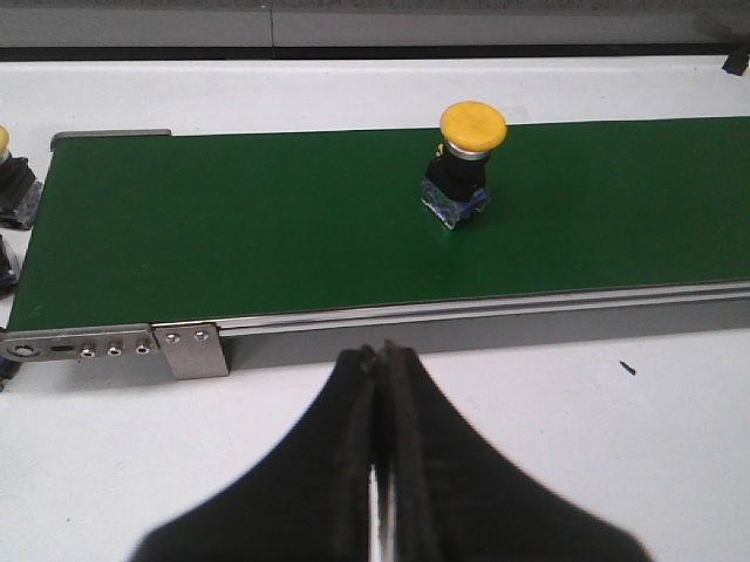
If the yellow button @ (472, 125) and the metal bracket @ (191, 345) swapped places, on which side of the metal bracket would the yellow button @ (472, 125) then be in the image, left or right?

Left

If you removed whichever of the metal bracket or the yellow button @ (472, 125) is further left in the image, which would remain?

The yellow button

